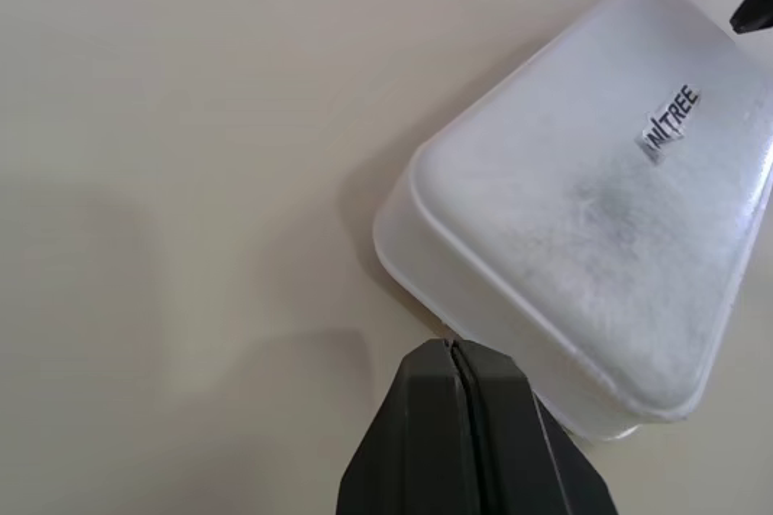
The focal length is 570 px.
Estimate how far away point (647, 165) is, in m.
0.15
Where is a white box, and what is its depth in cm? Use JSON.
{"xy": [576, 222], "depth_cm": 12.6}
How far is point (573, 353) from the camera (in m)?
0.12
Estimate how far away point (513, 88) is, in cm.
13.8
